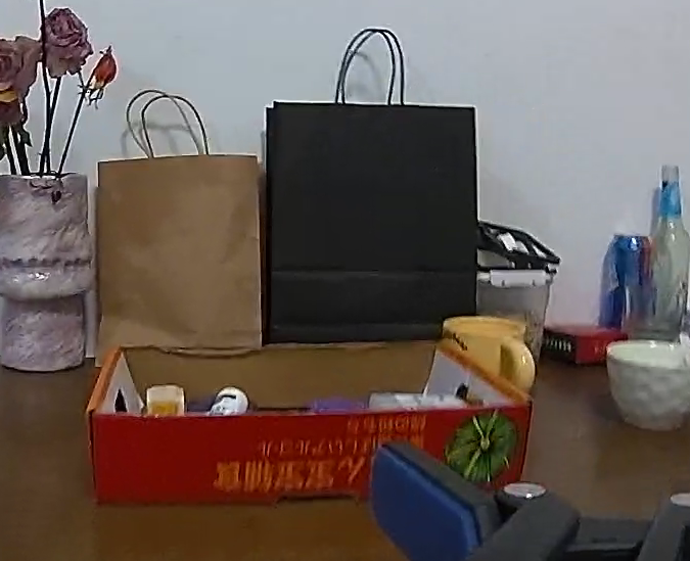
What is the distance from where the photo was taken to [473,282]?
94.1 cm

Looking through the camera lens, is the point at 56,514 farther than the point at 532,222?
No

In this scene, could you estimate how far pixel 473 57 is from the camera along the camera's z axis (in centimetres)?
102.5

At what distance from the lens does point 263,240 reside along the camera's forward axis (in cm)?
93.7

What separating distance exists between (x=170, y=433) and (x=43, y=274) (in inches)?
16.66

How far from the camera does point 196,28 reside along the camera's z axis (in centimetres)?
95.9

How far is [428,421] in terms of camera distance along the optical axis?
55.5cm

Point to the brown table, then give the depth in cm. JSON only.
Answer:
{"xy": [2, 452], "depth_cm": 59.4}

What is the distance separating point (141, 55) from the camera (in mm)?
952

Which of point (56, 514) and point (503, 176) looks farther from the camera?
point (503, 176)

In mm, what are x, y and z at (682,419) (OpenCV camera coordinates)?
(354, 140, 725)

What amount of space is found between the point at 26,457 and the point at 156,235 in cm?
39.7

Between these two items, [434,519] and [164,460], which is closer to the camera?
[434,519]

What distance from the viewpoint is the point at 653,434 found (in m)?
0.711

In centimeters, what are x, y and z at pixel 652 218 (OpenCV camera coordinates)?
(47.6, -9.0, 110.0)

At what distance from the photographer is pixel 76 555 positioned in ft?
1.431

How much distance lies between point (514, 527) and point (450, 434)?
47.7 centimetres

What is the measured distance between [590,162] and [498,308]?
281 millimetres
